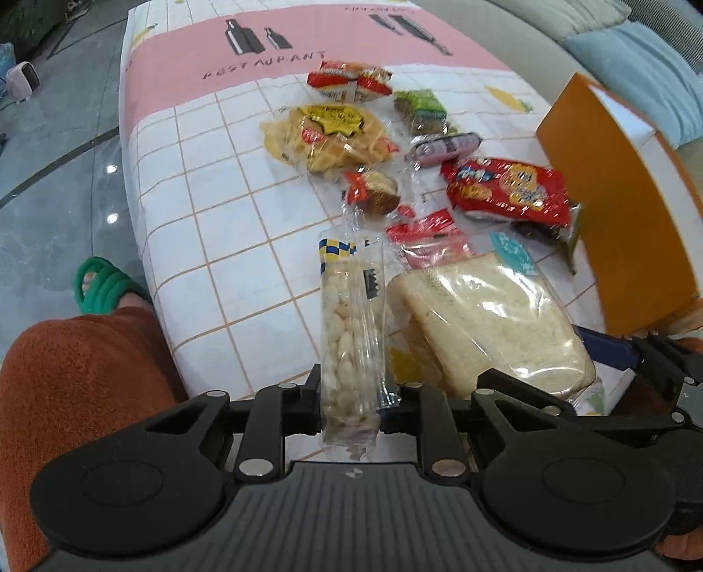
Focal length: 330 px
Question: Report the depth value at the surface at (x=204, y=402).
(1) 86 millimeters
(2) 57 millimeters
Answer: 1

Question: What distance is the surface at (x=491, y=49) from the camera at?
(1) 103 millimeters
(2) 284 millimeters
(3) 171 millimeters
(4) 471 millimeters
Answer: 4

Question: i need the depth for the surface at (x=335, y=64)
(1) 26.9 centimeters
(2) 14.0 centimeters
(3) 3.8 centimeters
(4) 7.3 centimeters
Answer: 1

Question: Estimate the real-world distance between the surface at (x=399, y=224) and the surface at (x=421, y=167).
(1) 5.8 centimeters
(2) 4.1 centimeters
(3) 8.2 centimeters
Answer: 3

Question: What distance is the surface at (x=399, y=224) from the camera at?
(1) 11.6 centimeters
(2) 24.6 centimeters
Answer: 2

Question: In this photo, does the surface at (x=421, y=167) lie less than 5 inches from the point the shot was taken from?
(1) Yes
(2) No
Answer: 2

